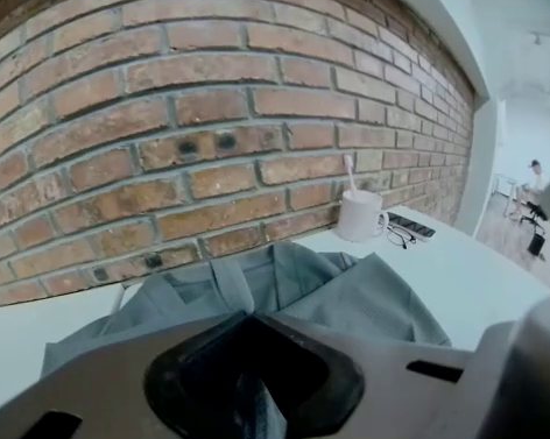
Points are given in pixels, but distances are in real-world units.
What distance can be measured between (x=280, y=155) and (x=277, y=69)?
0.150m

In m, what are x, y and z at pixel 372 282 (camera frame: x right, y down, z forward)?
(0.136, 0.084, 0.223)

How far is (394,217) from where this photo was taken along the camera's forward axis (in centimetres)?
46.0

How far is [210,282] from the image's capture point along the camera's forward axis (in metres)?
0.259

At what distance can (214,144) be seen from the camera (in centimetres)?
25.0

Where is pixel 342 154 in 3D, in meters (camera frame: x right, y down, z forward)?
(0.148, -0.142, 0.370)

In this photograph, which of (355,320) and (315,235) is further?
(315,235)

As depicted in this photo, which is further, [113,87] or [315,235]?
[315,235]

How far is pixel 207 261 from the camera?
0.313 metres

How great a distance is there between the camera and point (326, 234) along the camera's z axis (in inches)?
15.87

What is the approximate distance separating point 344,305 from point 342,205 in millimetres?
228

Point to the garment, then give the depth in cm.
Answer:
(369, 296), 20.8 cm

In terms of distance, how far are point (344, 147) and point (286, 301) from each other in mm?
332

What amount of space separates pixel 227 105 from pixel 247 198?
15.7cm

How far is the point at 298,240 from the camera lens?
0.384m

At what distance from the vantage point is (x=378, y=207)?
33.7 cm

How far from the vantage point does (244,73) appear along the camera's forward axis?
0.229 metres
